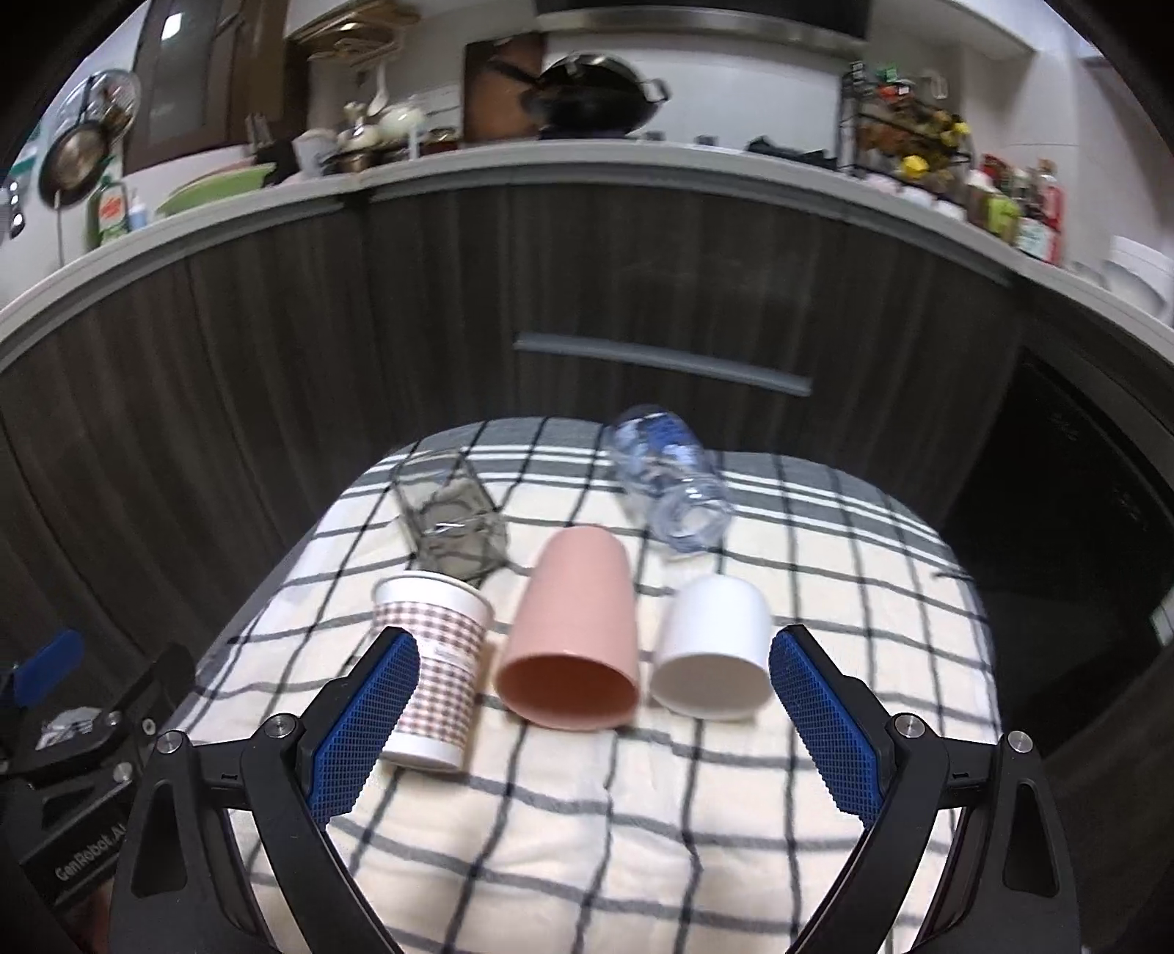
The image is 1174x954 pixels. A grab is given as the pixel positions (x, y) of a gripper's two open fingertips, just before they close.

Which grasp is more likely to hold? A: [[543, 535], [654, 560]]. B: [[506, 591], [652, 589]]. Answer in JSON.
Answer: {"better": "B", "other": "slips"}

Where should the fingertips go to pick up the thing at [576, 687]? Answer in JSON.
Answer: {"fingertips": [[504, 606], [654, 621]]}

